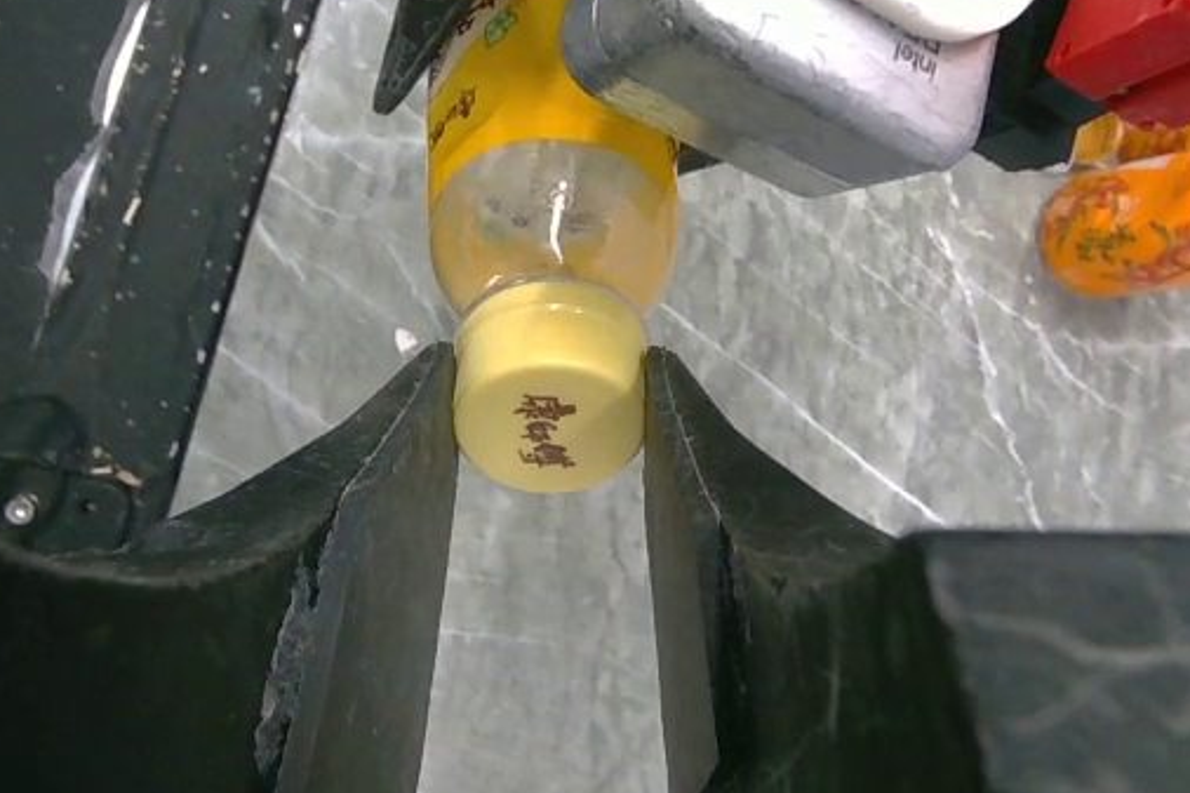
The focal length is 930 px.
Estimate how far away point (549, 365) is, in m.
0.132
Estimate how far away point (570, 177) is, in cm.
15.6
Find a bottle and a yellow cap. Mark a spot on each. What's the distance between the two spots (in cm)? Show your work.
Bottle: pixel (551, 189), depth ≈ 15.5 cm
Yellow cap: pixel (551, 408), depth ≈ 13.6 cm
Gap in the image plane ≈ 3.4 cm
Depth gap = 15.5 - 13.6 = 1.9 cm
Total distance = √(gap in the image plane² + depth gap²) = √(3.4² + 1.9²) = 3.9 cm
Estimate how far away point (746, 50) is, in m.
0.085
